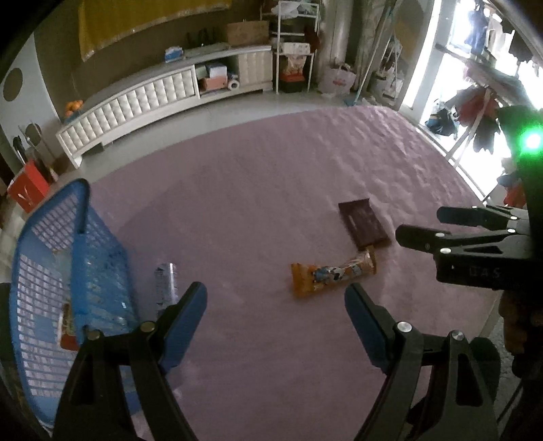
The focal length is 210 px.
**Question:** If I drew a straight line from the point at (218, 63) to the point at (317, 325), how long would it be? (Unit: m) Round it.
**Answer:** 1.58

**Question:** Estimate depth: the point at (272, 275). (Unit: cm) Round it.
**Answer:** 23

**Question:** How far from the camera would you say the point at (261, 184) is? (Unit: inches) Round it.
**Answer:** 12

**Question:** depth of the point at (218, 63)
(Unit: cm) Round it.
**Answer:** 108

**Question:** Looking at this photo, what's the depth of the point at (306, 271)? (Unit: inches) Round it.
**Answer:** 8

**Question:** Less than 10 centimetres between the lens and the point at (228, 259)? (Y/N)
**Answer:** N

